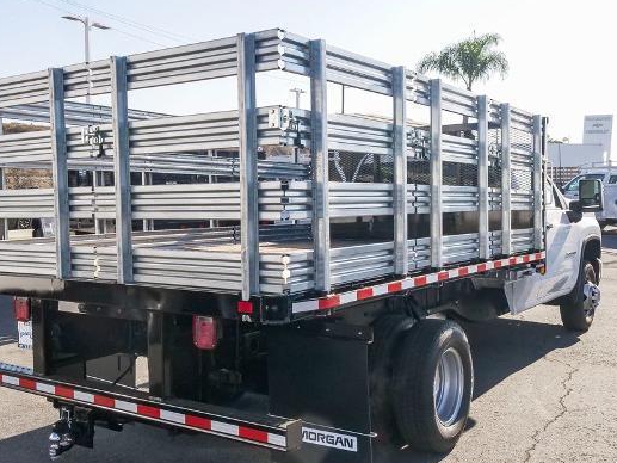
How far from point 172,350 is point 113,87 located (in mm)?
1489

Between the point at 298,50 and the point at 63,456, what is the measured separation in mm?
3240

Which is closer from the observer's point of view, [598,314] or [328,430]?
[328,430]

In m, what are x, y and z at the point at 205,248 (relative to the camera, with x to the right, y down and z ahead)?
(-0.69, 0.12, 4.63)

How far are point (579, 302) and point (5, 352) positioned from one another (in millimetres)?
6570

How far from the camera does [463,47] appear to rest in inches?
1143

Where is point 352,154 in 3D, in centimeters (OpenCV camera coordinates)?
(37, -65, 583)

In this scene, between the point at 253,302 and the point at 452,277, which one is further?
the point at 452,277

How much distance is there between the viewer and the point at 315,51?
11.0 ft

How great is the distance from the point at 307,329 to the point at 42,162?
2.24 meters

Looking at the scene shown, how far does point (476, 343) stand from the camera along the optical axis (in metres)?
7.83

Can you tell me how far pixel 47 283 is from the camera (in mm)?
3999

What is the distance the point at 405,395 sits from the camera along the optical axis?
14.1 feet

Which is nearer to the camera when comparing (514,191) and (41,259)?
(41,259)

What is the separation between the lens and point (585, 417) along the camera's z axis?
5466 millimetres

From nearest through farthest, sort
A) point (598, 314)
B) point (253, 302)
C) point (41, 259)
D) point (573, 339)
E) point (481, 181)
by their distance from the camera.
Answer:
point (253, 302) < point (41, 259) < point (481, 181) < point (573, 339) < point (598, 314)

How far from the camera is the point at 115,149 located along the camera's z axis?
3.60m

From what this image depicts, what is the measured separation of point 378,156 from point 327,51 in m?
2.34

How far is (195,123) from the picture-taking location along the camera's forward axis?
343 centimetres

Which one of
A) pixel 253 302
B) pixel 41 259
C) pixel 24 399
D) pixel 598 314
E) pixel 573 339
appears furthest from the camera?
pixel 598 314

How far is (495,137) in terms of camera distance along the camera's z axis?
5484 millimetres

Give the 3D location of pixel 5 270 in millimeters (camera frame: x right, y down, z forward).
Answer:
(-1894, 242, 4246)

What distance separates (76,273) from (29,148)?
2.73ft
